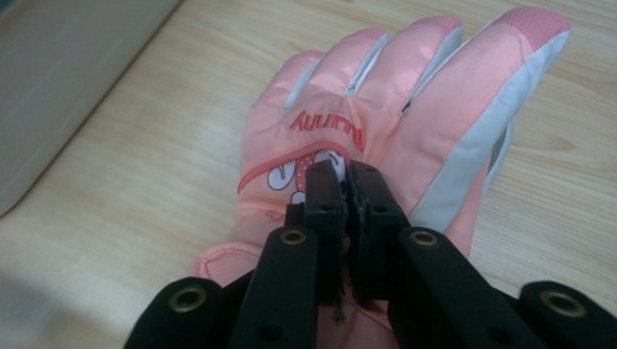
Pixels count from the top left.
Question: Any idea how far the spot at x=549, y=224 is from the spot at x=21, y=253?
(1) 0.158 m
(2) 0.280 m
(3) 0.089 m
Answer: 2

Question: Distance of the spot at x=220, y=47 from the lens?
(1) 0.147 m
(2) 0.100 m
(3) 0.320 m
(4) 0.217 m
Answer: 4

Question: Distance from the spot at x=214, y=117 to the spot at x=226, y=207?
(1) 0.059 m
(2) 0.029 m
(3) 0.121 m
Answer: 1

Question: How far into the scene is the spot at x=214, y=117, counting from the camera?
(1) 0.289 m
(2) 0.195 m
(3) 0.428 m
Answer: 2

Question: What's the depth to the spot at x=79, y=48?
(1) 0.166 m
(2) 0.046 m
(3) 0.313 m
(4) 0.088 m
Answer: 1

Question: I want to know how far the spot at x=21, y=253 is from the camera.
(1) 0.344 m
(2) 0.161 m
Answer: 2

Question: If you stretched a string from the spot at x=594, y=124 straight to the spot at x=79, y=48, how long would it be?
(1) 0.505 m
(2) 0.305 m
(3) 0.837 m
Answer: 2

